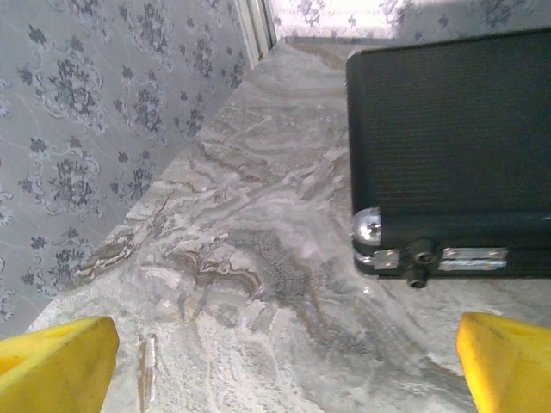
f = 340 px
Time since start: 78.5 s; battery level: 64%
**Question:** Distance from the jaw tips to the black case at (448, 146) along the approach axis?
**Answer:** Approximately 13.7 cm.

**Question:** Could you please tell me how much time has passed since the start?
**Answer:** 78.5 s

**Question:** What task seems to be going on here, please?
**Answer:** Possibly approaching a case with a gripper

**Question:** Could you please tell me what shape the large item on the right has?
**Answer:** Rectangular, like a box

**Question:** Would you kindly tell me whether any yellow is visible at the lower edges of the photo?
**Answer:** Yes, on both sides

